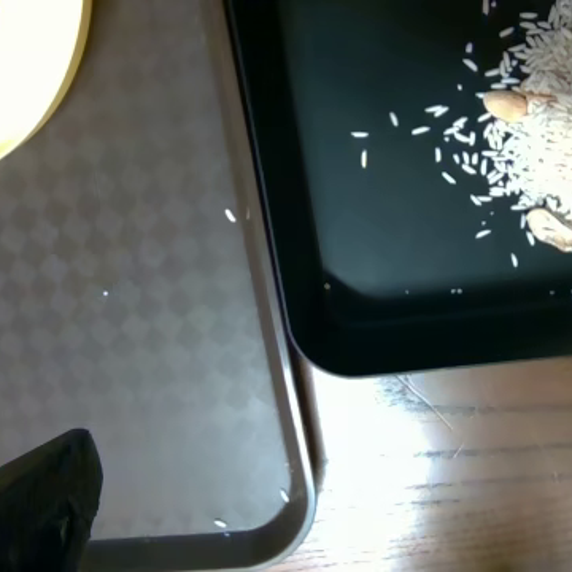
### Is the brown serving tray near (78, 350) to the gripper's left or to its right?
left

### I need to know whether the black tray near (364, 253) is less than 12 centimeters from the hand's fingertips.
no

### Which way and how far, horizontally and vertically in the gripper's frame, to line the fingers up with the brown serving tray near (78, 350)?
left: 14 centimeters, then down: 7 centimeters

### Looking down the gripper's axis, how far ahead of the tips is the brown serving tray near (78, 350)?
16 centimeters

